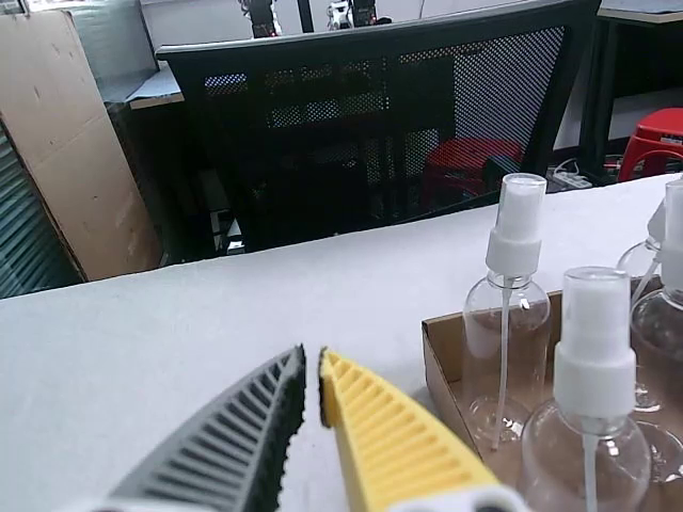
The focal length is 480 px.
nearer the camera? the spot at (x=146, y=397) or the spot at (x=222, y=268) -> the spot at (x=146, y=397)
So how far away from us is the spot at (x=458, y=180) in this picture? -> 67.1 cm
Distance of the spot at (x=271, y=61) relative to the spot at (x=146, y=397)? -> 36.5 cm
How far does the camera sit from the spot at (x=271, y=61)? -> 52.3 cm
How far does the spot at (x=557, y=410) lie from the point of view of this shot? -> 16.5 cm
